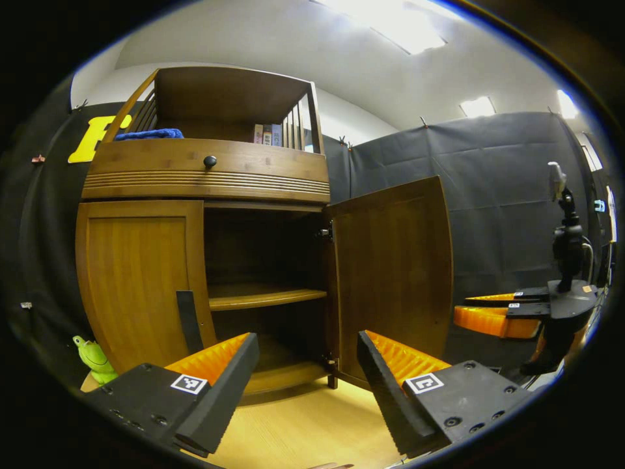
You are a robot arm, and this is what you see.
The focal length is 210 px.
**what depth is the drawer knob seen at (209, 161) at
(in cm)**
35.2 centimeters

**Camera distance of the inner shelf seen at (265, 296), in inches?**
17.5 inches

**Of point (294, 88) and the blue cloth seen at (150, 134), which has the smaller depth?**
the blue cloth seen at (150, 134)

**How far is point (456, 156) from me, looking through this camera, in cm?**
87.0 centimeters

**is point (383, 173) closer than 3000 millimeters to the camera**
yes

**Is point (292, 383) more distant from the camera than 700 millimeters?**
no

